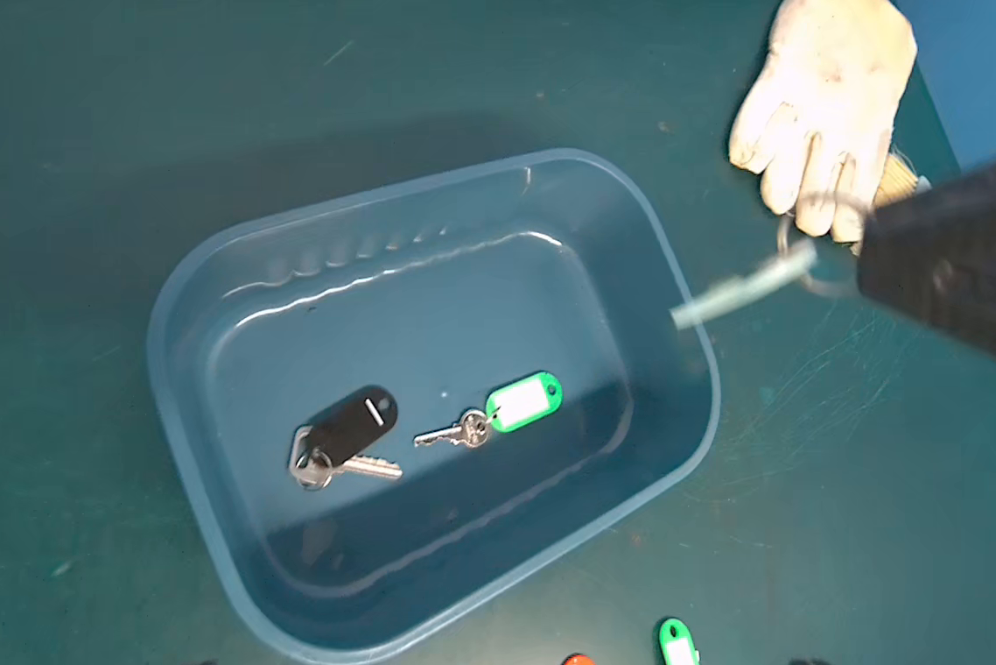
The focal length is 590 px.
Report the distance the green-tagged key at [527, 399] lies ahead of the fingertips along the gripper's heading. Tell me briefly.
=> About 20.5 cm along the axis.
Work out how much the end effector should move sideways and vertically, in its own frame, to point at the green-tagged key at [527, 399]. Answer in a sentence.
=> Aligning the claw with the green-tagged key at [527, 399] in the gripper's own frame takes 1.2 cm to the right and 9.1 cm down.
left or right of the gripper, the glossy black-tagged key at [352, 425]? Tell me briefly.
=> Left, judging by the image.
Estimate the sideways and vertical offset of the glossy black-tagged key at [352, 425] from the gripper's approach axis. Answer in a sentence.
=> It's 7.3 cm to the left and 8.0 cm down in the gripper's frame.
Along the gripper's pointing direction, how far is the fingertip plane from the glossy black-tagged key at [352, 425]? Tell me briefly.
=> 16.9 cm more.
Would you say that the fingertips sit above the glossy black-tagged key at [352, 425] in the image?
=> No.
